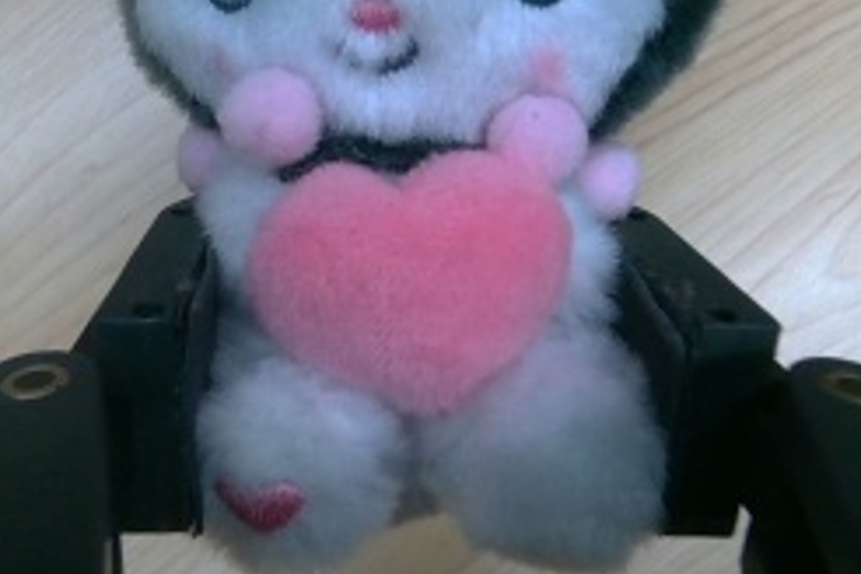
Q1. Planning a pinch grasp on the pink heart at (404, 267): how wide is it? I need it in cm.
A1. About 2.5 centimeters, judging by the image.

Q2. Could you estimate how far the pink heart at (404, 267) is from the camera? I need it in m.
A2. I'd say 0.061 meters.

